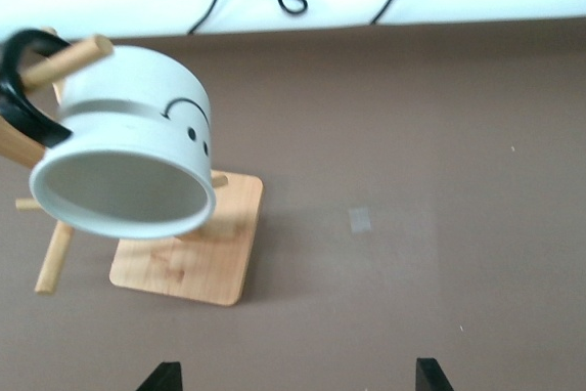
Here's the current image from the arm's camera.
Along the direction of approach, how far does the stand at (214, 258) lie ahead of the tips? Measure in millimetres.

The approach depth from the fingertips to the stand at (214, 258) is about 308 mm.

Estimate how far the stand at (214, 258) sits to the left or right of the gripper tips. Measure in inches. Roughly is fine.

For the fingers to line up with the stand at (214, 258), the hand should shift 5 in to the left.

